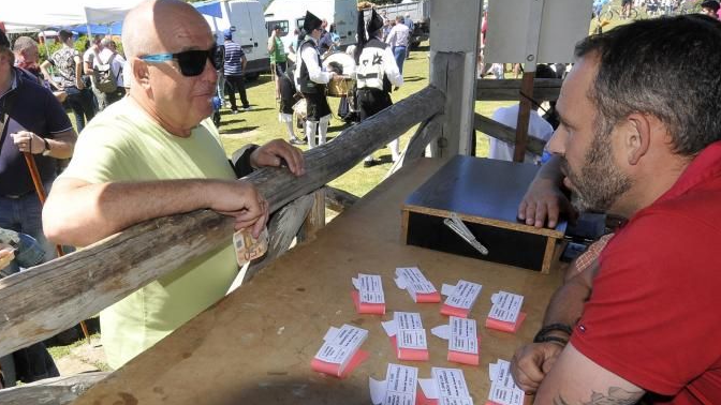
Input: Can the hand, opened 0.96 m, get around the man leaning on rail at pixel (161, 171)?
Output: yes
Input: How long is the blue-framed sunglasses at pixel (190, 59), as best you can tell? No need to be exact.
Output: Around 0.2 m long.
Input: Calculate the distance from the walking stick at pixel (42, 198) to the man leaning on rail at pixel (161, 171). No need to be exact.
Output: It's about 1.4 m.
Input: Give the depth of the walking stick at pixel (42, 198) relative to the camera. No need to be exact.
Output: It's about 2.8 m away.
